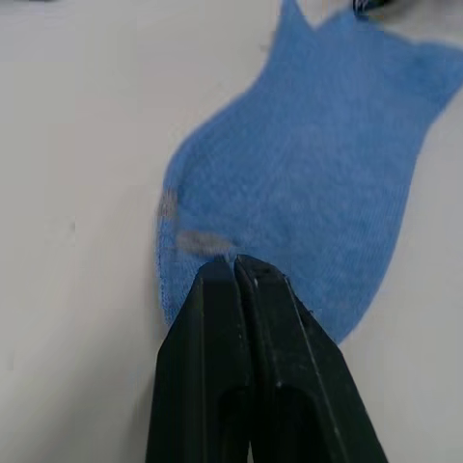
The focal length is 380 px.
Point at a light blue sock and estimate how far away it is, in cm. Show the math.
Position in the image: (293, 178)
Edges: (192, 134), (401, 223)
Apparent span = √((401 − 192)² + (223 − 134)²) = 227 px
Real span ≈ 7.5 cm
Depth = focal length × real span ÷ apparent span = 380 × 7.5 ÷ 227 = 12.6 cm
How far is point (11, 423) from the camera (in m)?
0.089
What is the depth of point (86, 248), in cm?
11.5
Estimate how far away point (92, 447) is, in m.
0.086
